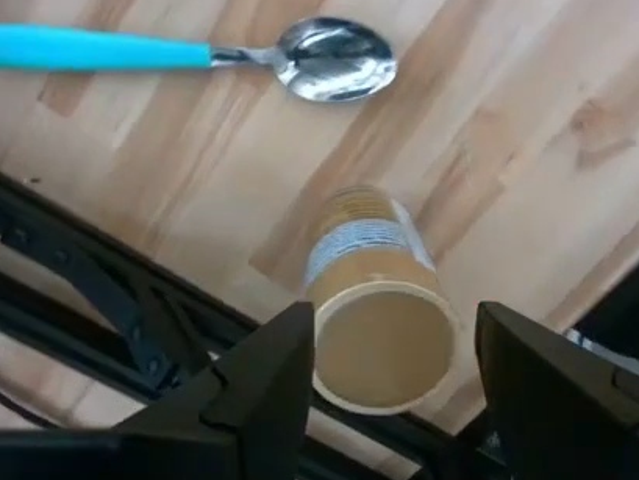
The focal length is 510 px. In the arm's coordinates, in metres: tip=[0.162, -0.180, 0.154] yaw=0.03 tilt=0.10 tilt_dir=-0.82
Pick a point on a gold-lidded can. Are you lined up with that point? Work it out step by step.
Gold-lidded can: pixel (388, 324)
Where the gripper would land: (351, 137)
Offset right in the picture ~ 0.005 m
Offset up in the picture ~ -0.039 m
Picture right, in the arm's axes = (cos(yaw), sin(yaw)) = (cos(0.03), sin(0.03)) = (1.000, 0.030)
Picture up, in the arm's axes = (-sin(yaw), cos(yaw)) = (-0.030, 1.000)
Move = offset right * picture right + offset up * picture up = 0.005 * (1.000, 0.030) + (-0.039) * (-0.030, 1.000) = (0.006, -0.039) m
New position = tip + move = (0.162, -0.180) + (0.006, -0.039) = (0.168, -0.219) m
Distance to move = sqrt(0.006**2 + (-0.039)**2) = 0.039 m
Lined up (within 0.02 m)? 0.039 >= 0.02, so no
